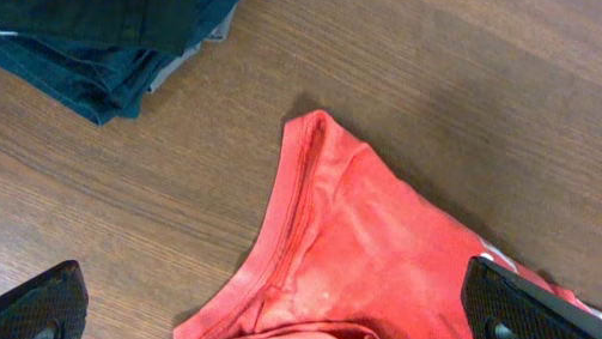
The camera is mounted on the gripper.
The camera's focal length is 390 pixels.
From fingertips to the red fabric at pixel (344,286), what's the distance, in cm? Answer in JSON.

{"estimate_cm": 22.6}

